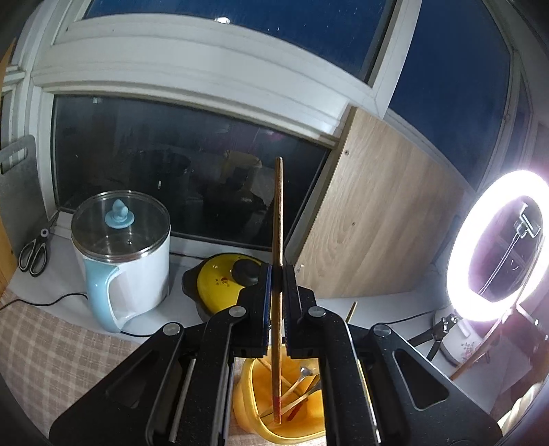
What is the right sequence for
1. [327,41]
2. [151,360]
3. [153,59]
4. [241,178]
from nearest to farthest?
[151,360], [153,59], [327,41], [241,178]

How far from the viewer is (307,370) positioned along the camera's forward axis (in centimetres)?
21.0

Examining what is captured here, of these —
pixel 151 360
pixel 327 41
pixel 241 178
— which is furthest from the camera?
pixel 241 178

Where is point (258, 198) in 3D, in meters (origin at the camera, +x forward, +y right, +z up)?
(0.460, -0.037, 0.040)

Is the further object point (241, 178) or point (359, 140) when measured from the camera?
point (241, 178)

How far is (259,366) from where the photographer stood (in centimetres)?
18.2

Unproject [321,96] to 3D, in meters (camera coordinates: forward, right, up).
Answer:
(0.304, 0.077, 0.199)

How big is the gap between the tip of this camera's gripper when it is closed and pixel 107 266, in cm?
21.4

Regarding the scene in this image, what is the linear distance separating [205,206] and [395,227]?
44.4 cm

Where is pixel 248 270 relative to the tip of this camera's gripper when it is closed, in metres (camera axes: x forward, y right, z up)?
(0.187, -0.041, -0.047)

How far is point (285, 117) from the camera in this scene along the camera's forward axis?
31.7 cm

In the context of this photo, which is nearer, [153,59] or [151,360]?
[151,360]

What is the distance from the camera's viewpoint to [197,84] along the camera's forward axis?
25.2 centimetres

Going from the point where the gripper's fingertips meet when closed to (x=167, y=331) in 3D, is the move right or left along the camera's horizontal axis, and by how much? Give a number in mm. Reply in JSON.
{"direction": "left", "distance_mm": 40}

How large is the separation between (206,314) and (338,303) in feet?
1.146

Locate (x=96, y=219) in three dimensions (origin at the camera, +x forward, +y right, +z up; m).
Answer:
(0.231, -0.264, -0.004)

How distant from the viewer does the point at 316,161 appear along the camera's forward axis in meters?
0.436

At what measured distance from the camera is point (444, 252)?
84.9 centimetres

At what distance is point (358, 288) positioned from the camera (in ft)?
1.692

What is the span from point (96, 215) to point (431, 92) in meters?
0.771

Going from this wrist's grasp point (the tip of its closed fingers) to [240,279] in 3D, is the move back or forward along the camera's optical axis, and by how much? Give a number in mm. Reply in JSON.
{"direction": "forward", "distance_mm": 179}

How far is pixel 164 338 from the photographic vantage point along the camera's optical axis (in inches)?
2.34

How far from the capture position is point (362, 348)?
6.3 cm

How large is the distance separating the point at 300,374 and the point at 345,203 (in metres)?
0.299

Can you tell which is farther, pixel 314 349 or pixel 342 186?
pixel 342 186

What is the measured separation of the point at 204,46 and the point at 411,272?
0.790 m

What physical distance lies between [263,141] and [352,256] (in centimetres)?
31.3
